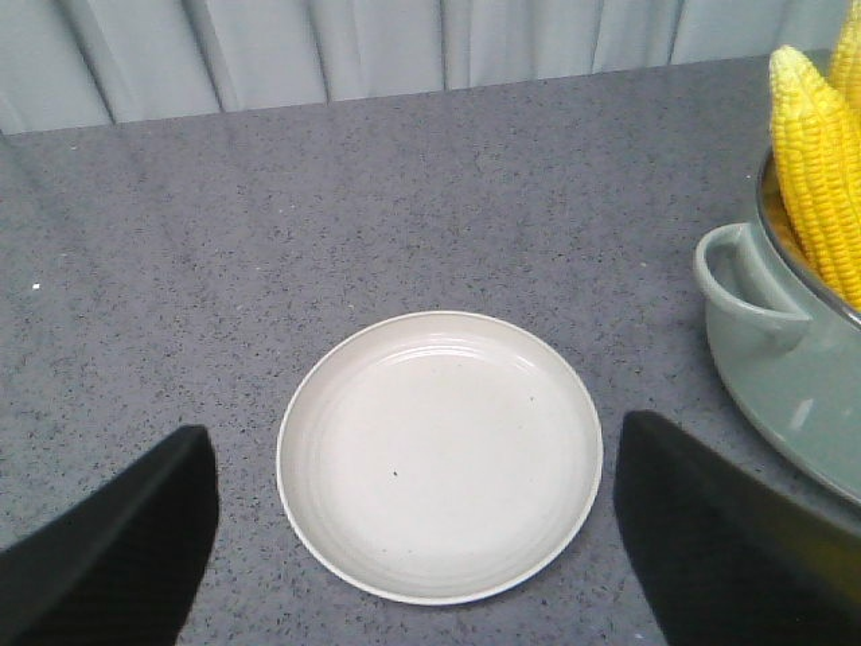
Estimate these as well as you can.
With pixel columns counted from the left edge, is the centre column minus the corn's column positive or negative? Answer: Negative.
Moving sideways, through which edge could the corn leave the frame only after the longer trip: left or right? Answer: Left.
